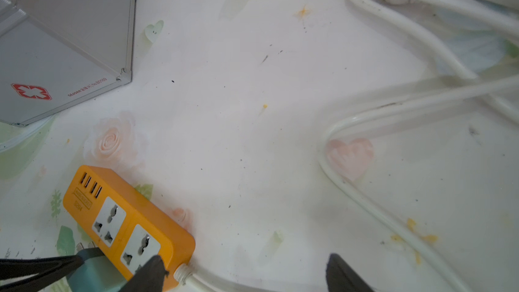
Which side of the image is free of the orange power strip, left or right?
=> Right
If the orange power strip were slid left in the camera's view with the gripper held still, would the two get closer?
=> No
Suppose a robot must pull the metal first-aid case near x=46, y=9, not push it, so it ends up further off-centre in the image. Which side of the metal first-aid case near x=46, y=9 should the gripper hold, left or right?
=> Left
